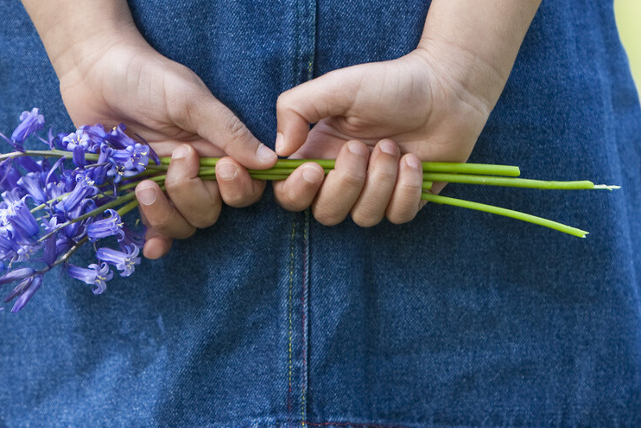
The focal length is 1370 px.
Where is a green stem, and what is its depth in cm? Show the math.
Position in the image: (428, 166)
Endpoints: (161, 160), (518, 169)
Size in the image = √((518 - 161)² + (169 - 160)²) = 357 px
Physical size ≈ 15.4 cm
Distance from the camera = focal length · physical size / size in the image = 1370 · 15.4 / 357 = 59.1 cm
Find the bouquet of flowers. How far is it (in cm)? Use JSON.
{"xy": [102, 197], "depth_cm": 59.7}
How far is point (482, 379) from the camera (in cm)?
63.4
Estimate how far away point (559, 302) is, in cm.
64.1
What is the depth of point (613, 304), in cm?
64.6
